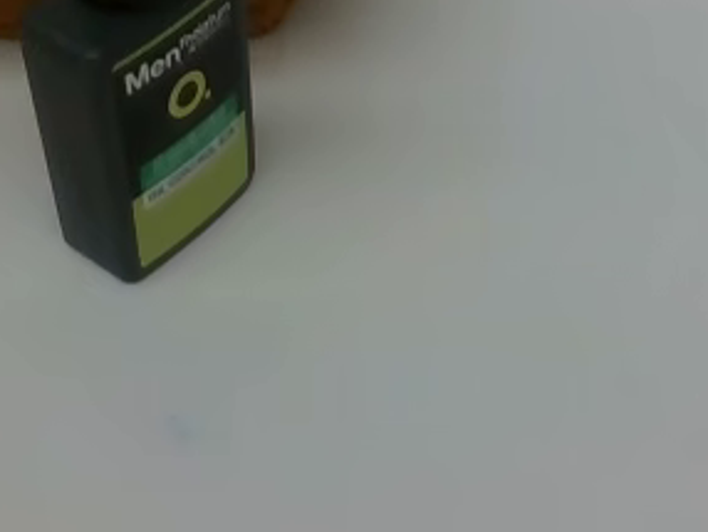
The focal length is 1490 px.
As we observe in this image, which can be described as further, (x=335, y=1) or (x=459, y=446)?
(x=335, y=1)

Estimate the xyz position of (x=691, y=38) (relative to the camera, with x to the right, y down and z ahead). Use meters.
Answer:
(0.125, -0.085, 0.560)

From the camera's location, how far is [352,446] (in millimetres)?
455

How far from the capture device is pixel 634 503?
0.44 m

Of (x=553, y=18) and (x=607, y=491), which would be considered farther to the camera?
(x=553, y=18)

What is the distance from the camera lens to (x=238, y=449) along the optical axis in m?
0.46

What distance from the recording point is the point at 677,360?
18.60 inches

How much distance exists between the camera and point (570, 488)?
44.5cm

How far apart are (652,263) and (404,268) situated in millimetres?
81

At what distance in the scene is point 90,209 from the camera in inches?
18.55

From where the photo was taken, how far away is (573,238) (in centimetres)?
50.3

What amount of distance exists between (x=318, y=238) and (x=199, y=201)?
0.141ft

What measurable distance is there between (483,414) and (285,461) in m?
0.06

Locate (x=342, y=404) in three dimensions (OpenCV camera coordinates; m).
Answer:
(-0.004, 0.043, 0.464)

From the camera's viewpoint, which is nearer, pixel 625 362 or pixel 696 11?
pixel 625 362

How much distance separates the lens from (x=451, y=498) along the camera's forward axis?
44.3 centimetres

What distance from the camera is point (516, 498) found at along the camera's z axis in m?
0.44

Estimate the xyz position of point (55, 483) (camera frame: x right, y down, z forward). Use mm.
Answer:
(-90, 65, 448)

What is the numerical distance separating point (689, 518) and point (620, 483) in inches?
0.83

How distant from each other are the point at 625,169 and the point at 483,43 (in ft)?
0.26

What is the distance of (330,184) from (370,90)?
0.05m
